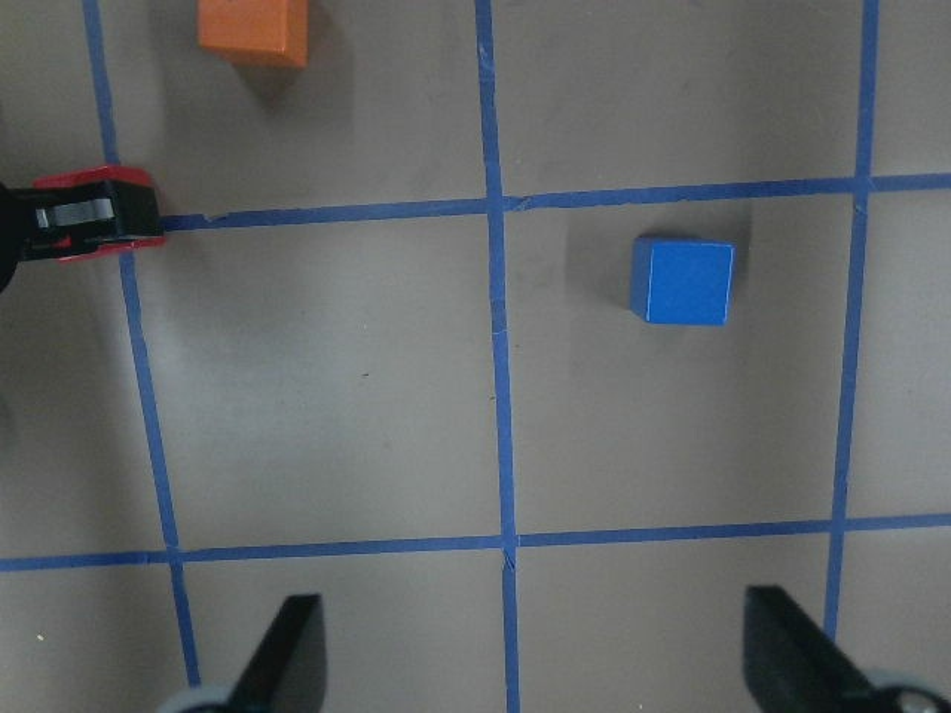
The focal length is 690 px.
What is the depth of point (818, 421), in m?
0.480
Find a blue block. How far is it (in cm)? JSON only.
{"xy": [681, 275], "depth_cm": 40.8}
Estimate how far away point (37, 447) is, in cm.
48.5
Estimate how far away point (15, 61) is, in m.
0.428
